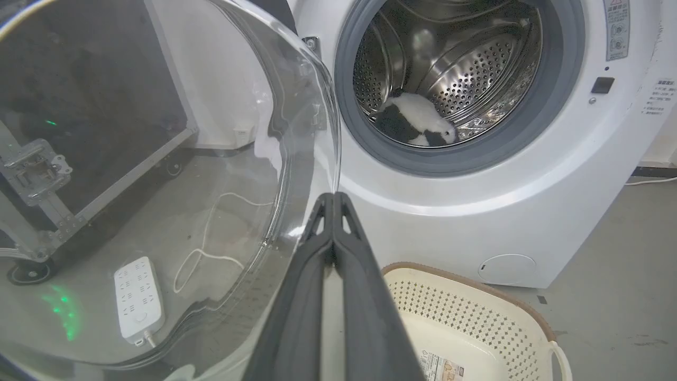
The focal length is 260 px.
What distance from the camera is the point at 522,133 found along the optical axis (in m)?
0.40

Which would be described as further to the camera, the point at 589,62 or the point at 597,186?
the point at 597,186

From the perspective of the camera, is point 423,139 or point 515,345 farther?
point 423,139

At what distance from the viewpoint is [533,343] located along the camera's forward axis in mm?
410

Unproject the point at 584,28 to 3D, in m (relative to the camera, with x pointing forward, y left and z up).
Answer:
(0.303, -0.311, 0.195)

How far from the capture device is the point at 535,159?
0.41 meters

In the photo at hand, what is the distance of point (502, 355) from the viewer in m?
0.48

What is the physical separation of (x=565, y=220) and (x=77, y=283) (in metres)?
1.23

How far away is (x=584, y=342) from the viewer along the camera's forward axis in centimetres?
50.5

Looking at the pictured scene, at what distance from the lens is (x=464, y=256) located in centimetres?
55.6

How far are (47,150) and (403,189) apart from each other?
0.87m

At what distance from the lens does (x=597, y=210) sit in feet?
1.40

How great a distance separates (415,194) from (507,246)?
0.22 m

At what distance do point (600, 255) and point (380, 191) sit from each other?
0.67 meters

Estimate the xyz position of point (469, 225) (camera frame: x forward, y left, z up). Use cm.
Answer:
(50.1, -26.0, -8.2)

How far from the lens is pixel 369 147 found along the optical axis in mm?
463

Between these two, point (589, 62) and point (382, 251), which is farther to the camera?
point (382, 251)
